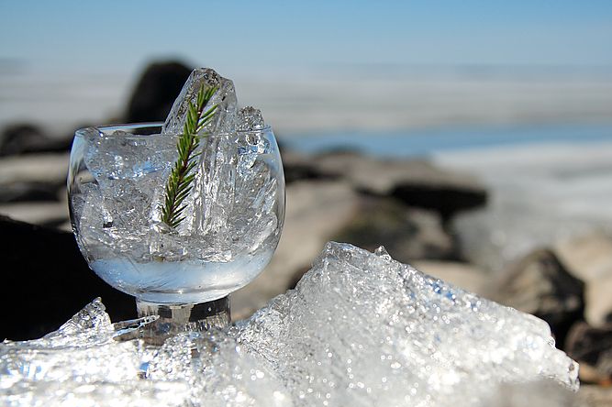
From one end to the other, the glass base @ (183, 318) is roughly 0.037m.
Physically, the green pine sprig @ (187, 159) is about 0.058m in length.
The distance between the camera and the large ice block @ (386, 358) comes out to 0.439m.
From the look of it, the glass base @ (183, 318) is 0.505m from the camera.
